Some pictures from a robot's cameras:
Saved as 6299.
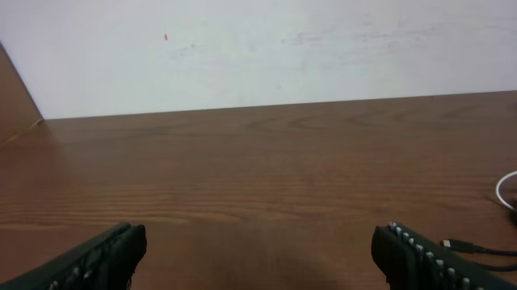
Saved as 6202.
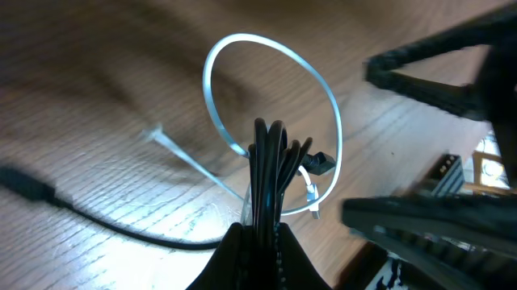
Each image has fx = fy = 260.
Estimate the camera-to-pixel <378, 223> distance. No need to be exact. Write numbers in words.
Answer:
Nine centimetres
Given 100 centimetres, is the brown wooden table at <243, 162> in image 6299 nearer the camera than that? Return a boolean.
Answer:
True
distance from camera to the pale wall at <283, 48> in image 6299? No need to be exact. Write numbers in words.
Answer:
Fifty-four centimetres
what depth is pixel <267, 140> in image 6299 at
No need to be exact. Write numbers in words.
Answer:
Forty-seven centimetres
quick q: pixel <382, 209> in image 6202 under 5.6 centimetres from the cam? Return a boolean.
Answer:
False
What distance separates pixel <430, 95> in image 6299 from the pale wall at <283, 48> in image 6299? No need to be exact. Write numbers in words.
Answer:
Thirty-six centimetres
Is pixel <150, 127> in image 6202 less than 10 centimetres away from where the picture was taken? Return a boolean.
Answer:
False
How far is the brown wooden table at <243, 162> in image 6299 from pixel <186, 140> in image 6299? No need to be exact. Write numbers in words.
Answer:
Fourteen centimetres
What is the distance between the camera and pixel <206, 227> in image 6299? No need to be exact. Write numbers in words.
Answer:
Thirty-one centimetres
